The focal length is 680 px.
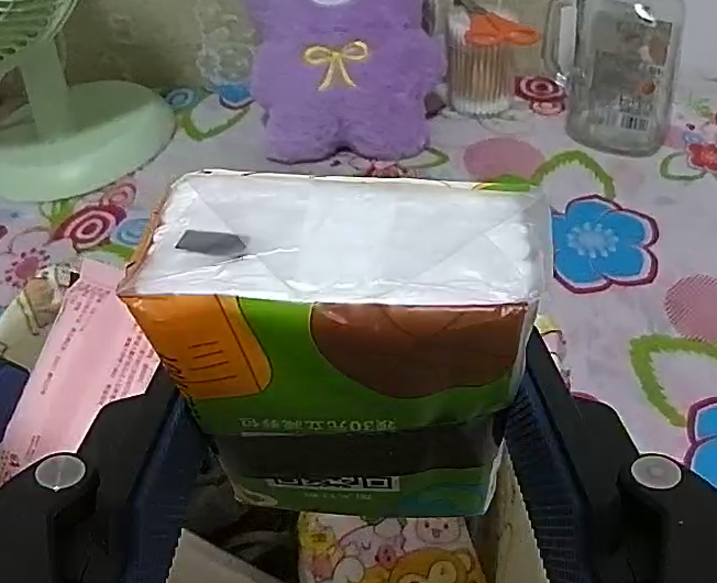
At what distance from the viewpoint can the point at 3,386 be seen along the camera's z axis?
0.438 feet

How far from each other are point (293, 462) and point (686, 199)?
1.264 ft

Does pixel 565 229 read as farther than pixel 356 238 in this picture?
Yes

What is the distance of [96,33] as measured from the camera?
56.3 cm

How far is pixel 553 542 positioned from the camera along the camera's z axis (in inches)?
3.33

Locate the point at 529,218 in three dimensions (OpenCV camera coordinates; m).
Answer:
(0.022, -0.009, 0.085)

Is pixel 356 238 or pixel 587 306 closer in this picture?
pixel 356 238

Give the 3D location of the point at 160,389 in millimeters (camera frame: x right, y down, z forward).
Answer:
(-30, 16, 100)

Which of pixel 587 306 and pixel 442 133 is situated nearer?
pixel 587 306

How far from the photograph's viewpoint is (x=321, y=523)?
191 millimetres

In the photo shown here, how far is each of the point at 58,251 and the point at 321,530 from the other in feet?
1.013

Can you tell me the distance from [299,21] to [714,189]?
12.18 inches

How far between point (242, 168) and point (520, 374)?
41.3cm

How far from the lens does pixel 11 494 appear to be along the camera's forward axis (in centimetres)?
7.5

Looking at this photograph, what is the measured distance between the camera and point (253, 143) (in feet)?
1.659

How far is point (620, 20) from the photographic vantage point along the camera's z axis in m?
0.392

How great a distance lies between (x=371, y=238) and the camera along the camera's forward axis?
0.277ft
